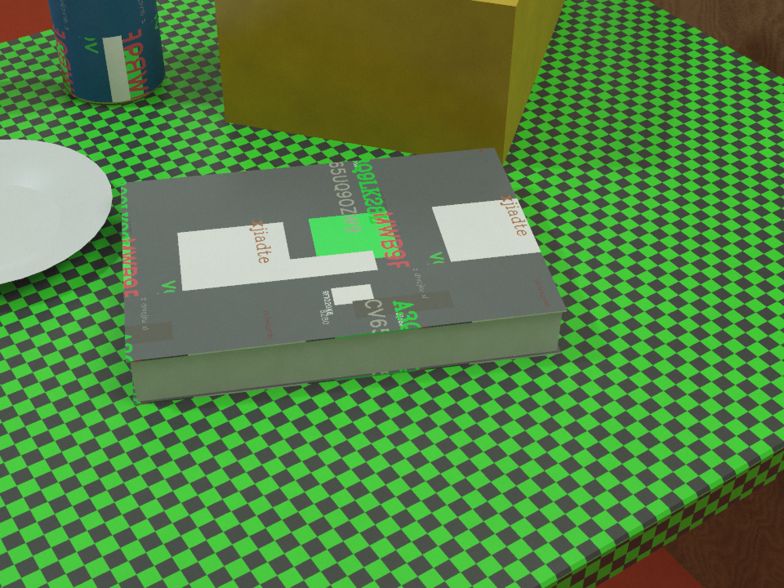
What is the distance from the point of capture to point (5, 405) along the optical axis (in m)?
0.645

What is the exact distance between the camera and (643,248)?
0.754 meters

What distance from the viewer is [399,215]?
0.723 meters

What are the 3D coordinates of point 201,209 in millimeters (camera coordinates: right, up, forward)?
(-114, 51, 725)

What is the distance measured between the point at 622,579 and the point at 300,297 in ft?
3.323

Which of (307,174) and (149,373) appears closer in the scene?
(149,373)

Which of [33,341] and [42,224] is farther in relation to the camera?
[42,224]

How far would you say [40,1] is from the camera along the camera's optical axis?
2720mm

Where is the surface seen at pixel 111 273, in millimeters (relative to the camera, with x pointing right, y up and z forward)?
(-169, 13, 729)

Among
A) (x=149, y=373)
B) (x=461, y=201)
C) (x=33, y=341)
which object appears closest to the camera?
(x=149, y=373)

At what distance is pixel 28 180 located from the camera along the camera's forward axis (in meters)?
0.790

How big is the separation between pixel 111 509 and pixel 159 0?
1.758 ft

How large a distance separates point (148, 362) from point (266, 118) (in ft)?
0.888

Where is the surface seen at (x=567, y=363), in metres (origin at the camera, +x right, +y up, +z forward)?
(0.098, -0.039, 0.674)

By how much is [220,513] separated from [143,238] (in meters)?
0.189

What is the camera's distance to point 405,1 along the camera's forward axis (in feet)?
2.490

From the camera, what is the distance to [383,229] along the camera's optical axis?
2.336ft

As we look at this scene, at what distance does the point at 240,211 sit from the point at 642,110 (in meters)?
0.323

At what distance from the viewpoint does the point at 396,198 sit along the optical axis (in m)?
0.736

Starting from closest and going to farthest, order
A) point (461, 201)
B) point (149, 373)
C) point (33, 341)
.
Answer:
point (149, 373) → point (33, 341) → point (461, 201)

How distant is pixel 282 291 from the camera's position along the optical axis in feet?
2.193

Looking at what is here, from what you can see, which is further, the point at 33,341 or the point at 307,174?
the point at 307,174

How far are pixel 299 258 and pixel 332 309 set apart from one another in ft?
0.160
